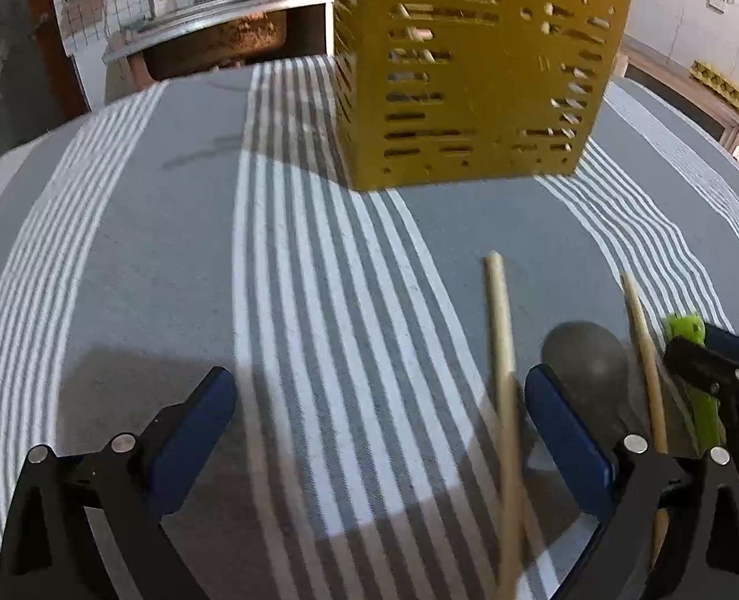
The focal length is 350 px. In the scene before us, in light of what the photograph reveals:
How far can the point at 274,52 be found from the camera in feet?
2.756

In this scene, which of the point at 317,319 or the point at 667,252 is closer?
the point at 317,319

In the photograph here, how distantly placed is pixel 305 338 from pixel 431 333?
47 mm

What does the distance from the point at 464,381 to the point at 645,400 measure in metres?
0.084

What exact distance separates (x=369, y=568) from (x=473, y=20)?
207 mm

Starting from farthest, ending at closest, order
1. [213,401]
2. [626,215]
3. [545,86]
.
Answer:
1. [626,215]
2. [545,86]
3. [213,401]

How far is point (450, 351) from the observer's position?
12.8 cm

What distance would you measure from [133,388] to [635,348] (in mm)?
211

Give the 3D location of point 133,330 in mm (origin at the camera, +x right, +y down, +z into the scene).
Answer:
(-101, 15, 127)

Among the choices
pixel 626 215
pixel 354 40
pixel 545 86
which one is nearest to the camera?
pixel 354 40

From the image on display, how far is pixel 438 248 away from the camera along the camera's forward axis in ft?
0.510

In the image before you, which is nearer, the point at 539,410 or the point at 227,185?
the point at 539,410

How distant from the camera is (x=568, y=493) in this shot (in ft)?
0.313

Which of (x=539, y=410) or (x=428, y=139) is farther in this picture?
(x=428, y=139)

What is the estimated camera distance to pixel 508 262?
151 millimetres

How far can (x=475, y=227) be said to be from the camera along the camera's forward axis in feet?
0.538

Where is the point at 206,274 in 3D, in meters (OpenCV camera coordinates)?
(-0.072, -0.010, 0.144)

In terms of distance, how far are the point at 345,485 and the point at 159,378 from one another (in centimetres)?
7.9

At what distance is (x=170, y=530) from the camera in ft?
0.284

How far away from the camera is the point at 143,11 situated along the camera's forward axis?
749mm

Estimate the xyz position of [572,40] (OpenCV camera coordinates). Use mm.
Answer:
(102, -127, 120)

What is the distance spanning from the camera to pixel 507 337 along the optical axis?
127mm

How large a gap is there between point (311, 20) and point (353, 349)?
1.071 meters
